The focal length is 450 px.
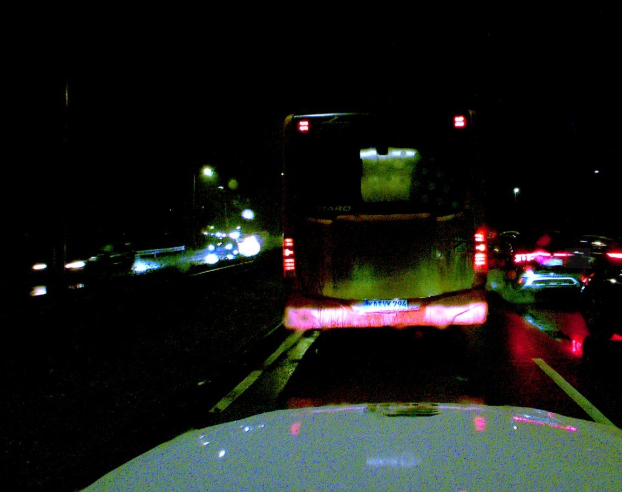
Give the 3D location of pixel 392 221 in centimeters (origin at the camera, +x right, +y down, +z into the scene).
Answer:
(99, -29, 539)

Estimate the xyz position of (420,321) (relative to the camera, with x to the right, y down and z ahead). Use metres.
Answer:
(1.33, 0.90, 5.36)

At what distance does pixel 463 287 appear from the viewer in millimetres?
5283

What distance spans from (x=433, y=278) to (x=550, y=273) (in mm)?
5379

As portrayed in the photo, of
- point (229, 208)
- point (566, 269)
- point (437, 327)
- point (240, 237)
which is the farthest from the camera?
point (229, 208)

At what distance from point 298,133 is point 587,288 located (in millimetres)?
4783

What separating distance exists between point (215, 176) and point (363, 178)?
64168mm

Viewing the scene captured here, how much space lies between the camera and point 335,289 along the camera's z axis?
18.2ft

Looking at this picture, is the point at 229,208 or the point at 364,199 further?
the point at 229,208

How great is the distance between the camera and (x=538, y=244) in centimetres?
932

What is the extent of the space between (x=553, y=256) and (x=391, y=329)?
587cm

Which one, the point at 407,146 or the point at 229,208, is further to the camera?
the point at 229,208

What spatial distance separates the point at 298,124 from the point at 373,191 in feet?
4.01

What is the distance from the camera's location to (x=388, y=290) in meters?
5.43

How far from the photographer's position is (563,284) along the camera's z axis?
9.20m

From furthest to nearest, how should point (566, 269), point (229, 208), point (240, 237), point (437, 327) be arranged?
1. point (229, 208)
2. point (240, 237)
3. point (566, 269)
4. point (437, 327)

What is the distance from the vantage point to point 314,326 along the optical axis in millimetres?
5673

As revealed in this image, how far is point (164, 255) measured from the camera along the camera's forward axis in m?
36.8

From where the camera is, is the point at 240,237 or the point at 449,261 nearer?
the point at 449,261

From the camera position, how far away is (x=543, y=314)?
7.70 m

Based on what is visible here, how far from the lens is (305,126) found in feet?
18.6

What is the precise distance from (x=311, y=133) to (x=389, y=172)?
108 centimetres

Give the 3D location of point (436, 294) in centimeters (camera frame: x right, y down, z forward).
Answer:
(153, 59, 534)
